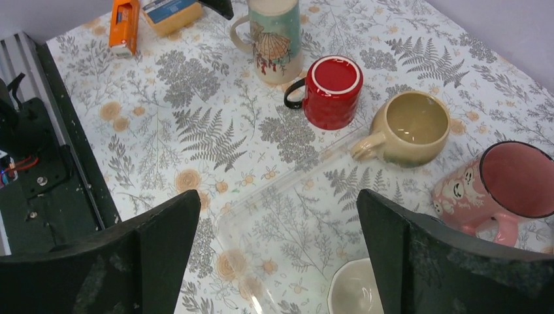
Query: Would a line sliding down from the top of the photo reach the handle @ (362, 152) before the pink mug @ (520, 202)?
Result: yes
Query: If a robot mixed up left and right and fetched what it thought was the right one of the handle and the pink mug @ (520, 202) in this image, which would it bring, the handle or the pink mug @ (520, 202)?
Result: the handle
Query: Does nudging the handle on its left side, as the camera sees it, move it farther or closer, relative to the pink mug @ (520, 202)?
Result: closer
